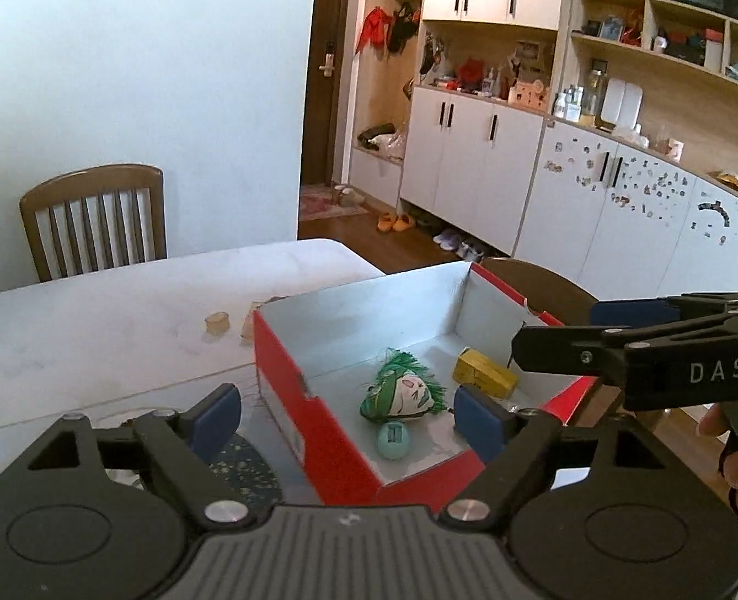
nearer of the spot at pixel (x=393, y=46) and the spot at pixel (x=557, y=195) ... The spot at pixel (x=557, y=195).
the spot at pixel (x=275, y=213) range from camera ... 1.5 m.
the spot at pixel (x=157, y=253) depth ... 1.2 m.
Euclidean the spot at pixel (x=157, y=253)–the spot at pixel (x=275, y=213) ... 0.5 m.
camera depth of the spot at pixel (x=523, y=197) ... 2.0 m.
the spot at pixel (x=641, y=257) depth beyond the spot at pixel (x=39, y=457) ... 1.5 m.
